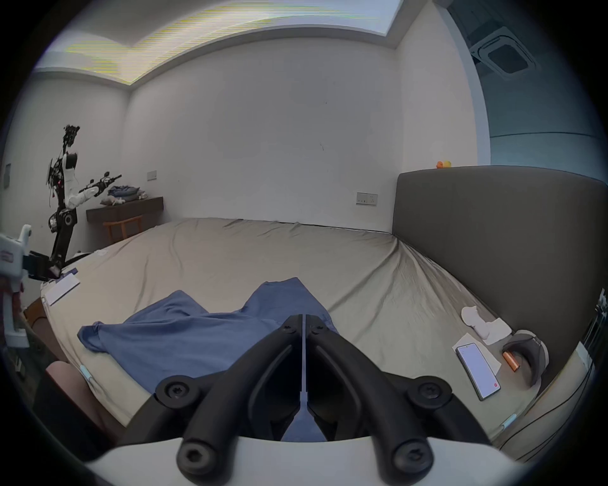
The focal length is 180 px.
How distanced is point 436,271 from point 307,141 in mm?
1259

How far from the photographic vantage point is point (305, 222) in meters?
1.49

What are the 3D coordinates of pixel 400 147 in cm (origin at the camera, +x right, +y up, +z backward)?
(80.9, 80.4, -122.5)

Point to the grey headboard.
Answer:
(494, 236)

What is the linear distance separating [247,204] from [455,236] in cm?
146.7

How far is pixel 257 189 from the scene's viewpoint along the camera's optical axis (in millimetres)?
1426

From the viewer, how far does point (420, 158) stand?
996 millimetres

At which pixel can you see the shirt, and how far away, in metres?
(184, 335), 0.319 metres

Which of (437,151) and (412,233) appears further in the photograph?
(412,233)

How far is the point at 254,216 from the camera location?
149.6cm

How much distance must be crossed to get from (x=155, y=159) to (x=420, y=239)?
8.181ft

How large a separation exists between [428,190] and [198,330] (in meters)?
1.20

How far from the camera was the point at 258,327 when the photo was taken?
1.257ft

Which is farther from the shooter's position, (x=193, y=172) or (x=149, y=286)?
(x=193, y=172)

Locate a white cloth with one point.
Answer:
(498,331)

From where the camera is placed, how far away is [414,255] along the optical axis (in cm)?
87.8

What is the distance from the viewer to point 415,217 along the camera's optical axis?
1.01 meters

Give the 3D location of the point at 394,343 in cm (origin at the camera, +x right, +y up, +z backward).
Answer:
(20.8, -22.9, -33.8)

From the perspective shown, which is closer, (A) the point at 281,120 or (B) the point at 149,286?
(B) the point at 149,286

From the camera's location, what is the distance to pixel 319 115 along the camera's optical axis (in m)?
1.21
